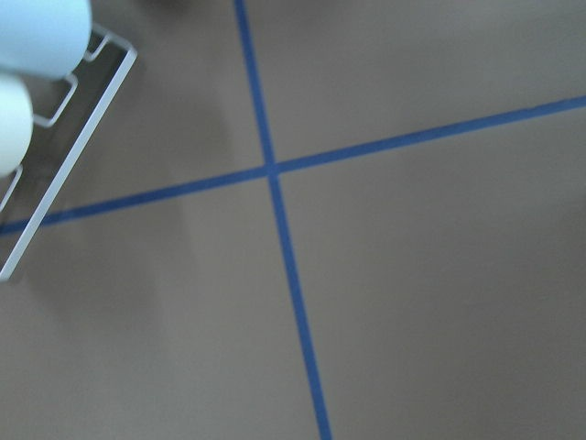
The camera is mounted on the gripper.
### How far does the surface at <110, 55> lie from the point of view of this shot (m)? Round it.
approximately 0.37 m

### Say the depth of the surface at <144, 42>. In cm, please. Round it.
approximately 37 cm

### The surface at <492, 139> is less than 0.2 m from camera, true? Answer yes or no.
no

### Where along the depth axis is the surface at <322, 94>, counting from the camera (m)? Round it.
approximately 0.37 m

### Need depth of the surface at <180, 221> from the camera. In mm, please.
approximately 366 mm

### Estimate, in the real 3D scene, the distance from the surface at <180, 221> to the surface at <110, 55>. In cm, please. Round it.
approximately 16 cm

